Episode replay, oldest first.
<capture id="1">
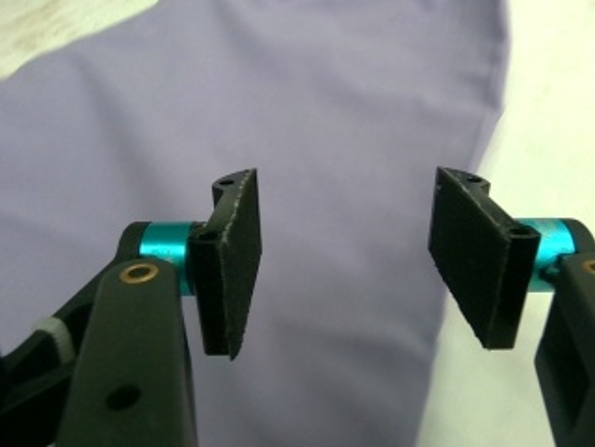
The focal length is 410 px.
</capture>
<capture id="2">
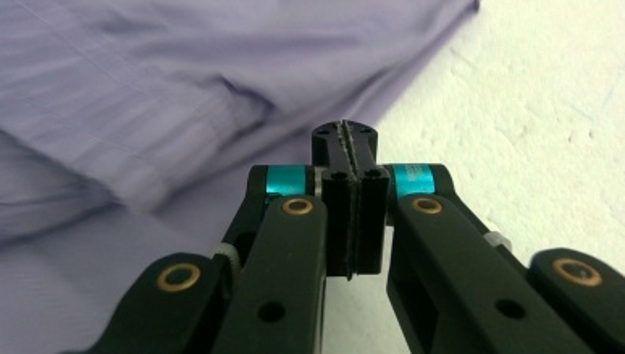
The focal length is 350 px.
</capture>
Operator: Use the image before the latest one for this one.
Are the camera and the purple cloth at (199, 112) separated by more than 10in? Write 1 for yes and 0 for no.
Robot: 0
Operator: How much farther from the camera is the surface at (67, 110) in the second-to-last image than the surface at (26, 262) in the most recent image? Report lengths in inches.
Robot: 3.9
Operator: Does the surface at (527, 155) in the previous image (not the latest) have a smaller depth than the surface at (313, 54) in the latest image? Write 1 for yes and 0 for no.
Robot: 0
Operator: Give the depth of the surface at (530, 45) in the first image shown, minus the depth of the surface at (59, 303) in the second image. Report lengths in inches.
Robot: 4.3
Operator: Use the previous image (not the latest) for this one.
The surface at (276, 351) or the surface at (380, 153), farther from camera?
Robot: surface at (380, 153)
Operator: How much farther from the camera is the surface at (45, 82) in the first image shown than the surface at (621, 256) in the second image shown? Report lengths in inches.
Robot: 3.6
